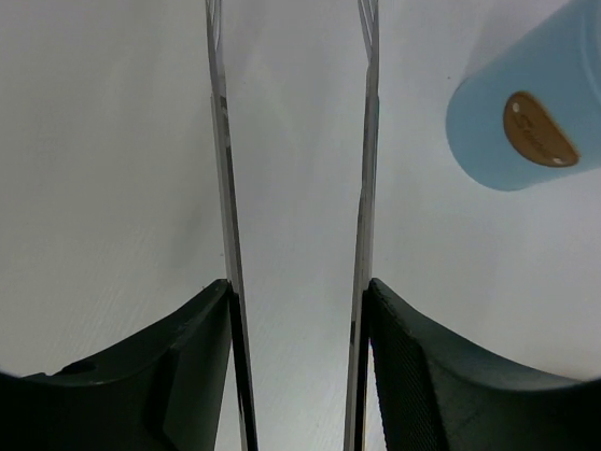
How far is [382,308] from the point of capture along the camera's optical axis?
119mm

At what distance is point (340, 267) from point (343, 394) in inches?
3.73

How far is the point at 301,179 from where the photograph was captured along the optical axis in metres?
0.321

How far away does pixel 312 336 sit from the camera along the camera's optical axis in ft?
1.021

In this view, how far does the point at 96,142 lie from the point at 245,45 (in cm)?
13.2

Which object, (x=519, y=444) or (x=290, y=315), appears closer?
(x=519, y=444)

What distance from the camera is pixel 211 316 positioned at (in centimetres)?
11.4

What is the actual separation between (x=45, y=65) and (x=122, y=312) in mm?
185

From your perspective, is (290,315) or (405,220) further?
(405,220)

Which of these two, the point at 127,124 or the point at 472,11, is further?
the point at 472,11

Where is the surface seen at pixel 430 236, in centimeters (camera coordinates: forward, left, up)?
(33.4, -10.3, -0.9)

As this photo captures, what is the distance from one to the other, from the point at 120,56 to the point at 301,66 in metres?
0.134

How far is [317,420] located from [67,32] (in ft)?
1.104

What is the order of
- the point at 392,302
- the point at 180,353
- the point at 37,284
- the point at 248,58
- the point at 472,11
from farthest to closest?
the point at 472,11 → the point at 248,58 → the point at 37,284 → the point at 392,302 → the point at 180,353

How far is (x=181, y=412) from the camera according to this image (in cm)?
8.7

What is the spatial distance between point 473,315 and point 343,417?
0.130 m

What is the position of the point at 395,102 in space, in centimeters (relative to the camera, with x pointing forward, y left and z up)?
(34.0, -7.6, 9.8)

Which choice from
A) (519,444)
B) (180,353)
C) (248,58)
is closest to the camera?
(519,444)

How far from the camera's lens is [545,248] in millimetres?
350

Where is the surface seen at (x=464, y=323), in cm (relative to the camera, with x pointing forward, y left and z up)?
(33.2, -13.0, -7.8)

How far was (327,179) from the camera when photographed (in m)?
0.324

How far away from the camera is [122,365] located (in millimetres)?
75

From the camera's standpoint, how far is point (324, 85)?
0.331 meters
